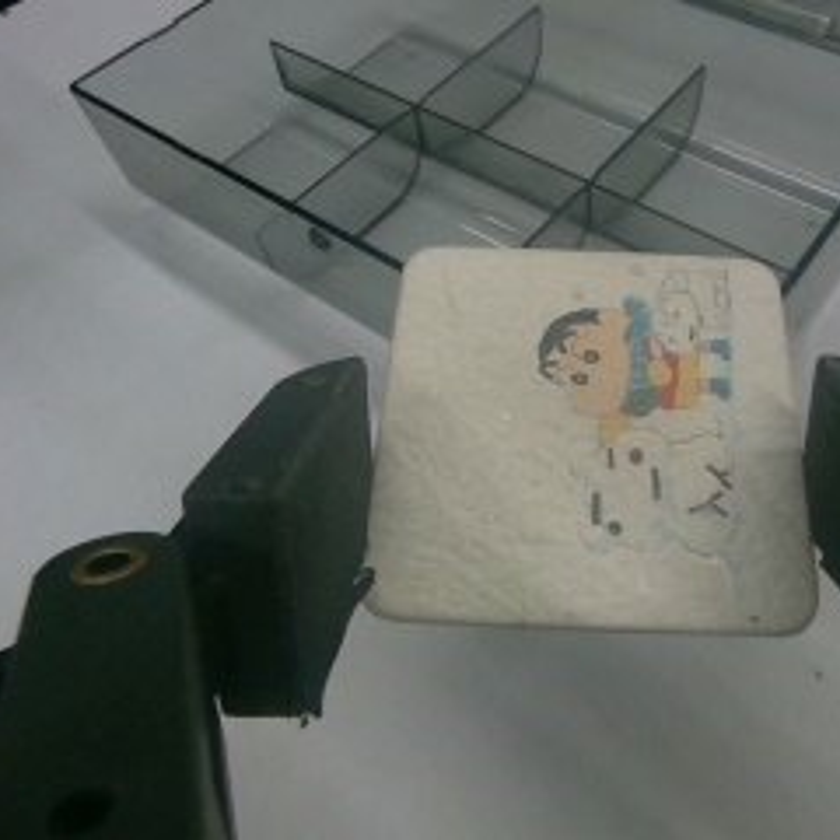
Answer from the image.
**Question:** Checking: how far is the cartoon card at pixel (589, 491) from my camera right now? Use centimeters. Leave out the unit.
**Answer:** 9.0

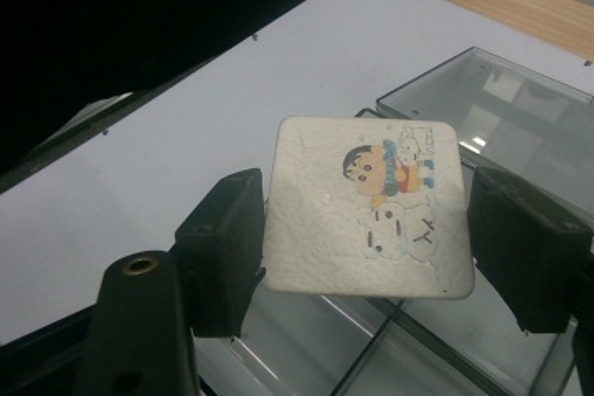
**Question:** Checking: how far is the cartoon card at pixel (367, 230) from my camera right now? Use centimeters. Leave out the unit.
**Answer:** 9.1

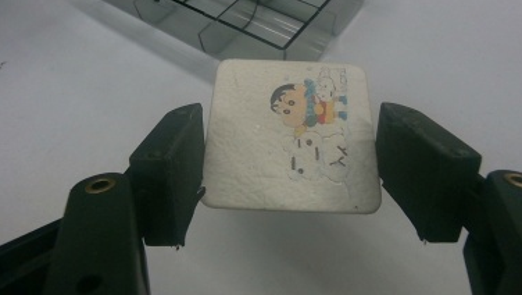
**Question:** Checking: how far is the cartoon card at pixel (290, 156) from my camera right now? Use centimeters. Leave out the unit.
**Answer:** 9.1

